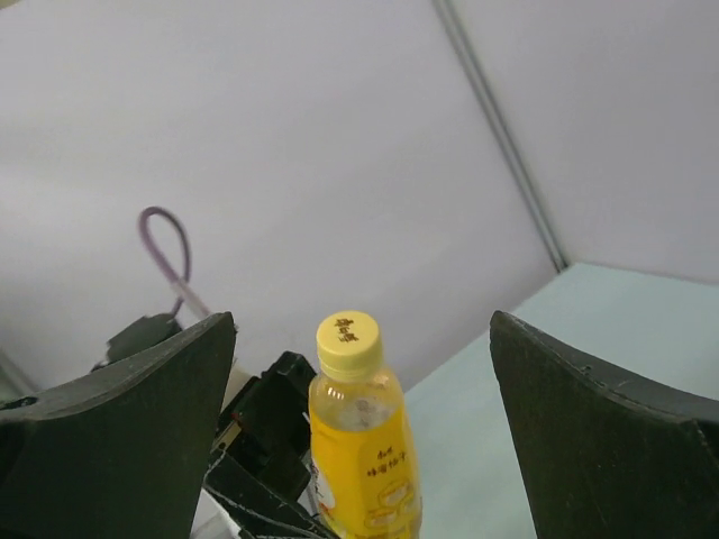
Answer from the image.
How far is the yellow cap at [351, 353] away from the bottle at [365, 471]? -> 71 millimeters
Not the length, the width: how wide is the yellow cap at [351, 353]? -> Probably around 29 millimeters.
